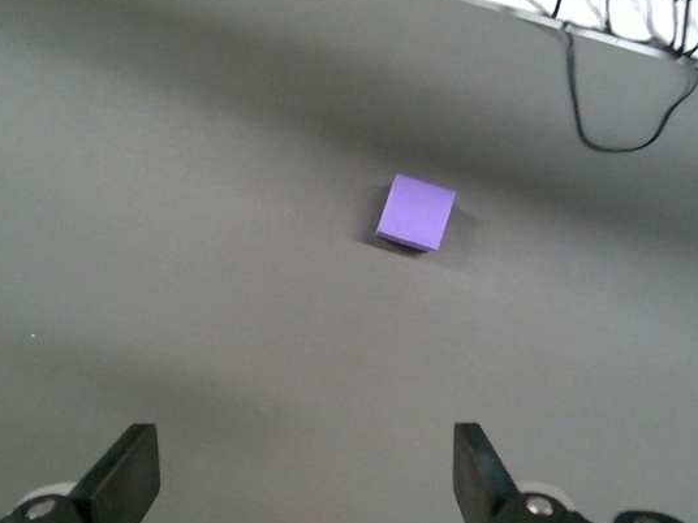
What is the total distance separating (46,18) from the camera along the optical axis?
22.29 inches

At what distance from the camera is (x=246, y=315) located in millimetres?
554

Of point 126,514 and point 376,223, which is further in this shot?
point 376,223

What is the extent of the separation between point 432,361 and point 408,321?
1.98 inches

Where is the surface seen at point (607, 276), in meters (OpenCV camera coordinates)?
(0.281, 0.016, 0.557)

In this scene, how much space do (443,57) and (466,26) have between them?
0.145 feet

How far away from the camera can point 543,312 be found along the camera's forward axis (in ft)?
1.82

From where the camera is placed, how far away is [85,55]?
0.56 meters

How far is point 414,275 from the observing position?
1.825 ft

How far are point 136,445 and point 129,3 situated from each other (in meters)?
0.59

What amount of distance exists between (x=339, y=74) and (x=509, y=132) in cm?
20.0

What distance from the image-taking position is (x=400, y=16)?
22.30 inches

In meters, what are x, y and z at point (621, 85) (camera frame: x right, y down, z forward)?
(0.300, -0.195, 0.564)

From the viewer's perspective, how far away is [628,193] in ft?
1.84

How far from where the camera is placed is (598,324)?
21.84 inches

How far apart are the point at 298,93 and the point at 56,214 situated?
30.8 centimetres

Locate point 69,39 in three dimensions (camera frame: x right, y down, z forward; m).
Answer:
(-0.323, -0.256, 0.565)

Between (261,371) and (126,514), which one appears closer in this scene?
(126,514)

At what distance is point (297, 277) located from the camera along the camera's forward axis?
55.5 cm

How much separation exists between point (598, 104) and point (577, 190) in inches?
3.88
